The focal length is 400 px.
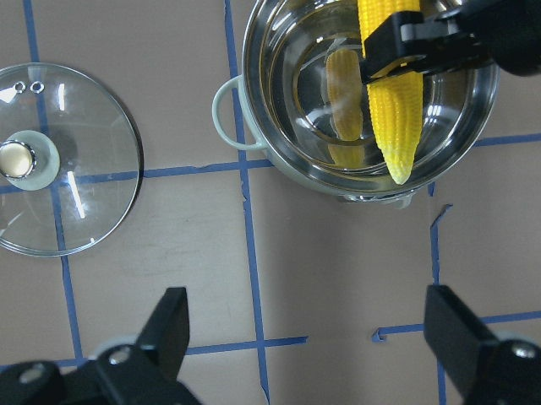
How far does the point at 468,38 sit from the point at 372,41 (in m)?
0.06

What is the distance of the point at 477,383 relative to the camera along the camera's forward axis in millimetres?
80

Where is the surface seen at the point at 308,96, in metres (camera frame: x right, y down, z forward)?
(0.036, -0.122, 0.462)

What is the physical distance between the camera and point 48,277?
0.51 metres

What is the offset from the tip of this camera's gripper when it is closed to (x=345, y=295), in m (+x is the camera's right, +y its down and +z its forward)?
(0.078, 0.087, 0.363)

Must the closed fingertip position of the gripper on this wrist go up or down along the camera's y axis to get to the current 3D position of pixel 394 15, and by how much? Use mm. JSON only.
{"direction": "up", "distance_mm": 145}

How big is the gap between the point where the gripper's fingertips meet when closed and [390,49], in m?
0.16

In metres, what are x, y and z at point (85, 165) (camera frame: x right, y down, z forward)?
(-0.239, -0.044, 0.492)

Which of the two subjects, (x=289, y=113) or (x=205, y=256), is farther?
(x=205, y=256)

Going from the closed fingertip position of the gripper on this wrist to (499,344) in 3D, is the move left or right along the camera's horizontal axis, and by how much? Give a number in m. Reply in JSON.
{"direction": "right", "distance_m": 0.049}

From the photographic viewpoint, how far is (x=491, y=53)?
0.720 ft

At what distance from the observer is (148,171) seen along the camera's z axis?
49.7 cm

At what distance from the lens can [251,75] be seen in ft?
1.18

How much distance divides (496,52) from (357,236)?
1.064 ft

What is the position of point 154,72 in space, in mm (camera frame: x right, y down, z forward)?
(-151, -159, 485)

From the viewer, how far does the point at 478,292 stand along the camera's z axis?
528 millimetres

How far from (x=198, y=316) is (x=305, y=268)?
15.4cm

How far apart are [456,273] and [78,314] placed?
499 millimetres

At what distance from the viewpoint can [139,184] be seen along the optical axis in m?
0.50

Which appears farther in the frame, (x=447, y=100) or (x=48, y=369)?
(x=447, y=100)

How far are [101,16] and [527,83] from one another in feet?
1.76

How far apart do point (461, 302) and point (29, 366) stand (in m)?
0.12

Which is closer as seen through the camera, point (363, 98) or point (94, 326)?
point (363, 98)

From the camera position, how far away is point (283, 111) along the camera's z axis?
448mm

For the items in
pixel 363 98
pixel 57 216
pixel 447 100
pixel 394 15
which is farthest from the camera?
pixel 57 216

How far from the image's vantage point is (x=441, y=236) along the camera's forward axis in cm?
51.8

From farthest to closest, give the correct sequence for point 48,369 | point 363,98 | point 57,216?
point 57,216 → point 363,98 → point 48,369
